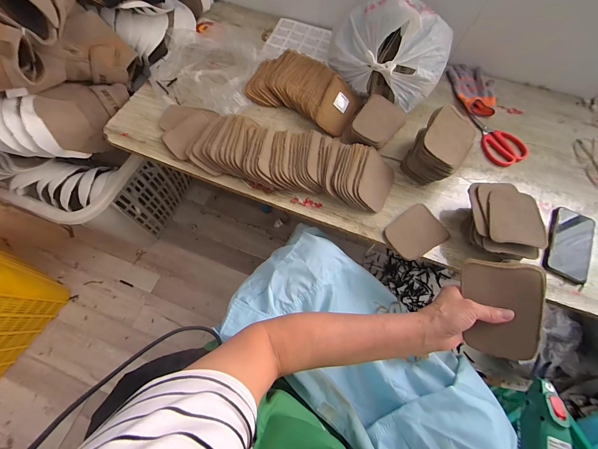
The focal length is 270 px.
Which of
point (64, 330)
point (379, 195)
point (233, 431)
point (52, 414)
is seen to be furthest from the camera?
point (64, 330)

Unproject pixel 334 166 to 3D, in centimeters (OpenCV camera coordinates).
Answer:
(7.4, -12.3, 56.8)

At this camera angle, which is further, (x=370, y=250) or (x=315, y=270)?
(x=370, y=250)

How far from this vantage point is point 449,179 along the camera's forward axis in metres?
0.628

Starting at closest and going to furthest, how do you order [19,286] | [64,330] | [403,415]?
[403,415], [19,286], [64,330]

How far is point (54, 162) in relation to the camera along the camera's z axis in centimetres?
73.3

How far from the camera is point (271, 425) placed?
272 mm

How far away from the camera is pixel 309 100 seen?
2.117ft

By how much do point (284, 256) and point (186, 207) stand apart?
75.7cm

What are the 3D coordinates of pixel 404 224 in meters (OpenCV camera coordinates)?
(0.223, 0.000, 0.569)

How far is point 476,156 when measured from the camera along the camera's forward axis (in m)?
0.678

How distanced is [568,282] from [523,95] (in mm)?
523

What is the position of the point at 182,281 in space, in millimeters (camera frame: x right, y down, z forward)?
(-450, 220, 1038)

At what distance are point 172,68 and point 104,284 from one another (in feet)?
2.721

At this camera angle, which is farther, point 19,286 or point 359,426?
point 19,286

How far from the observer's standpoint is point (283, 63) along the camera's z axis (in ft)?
2.237

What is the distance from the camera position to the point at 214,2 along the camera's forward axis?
85.6 cm

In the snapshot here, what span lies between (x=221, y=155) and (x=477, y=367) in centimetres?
115.5

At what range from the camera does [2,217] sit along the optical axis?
1117mm

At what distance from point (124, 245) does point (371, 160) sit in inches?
40.00

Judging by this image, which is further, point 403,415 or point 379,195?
point 379,195

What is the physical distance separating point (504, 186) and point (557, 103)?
0.423 metres

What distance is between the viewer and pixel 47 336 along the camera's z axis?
96.9 cm
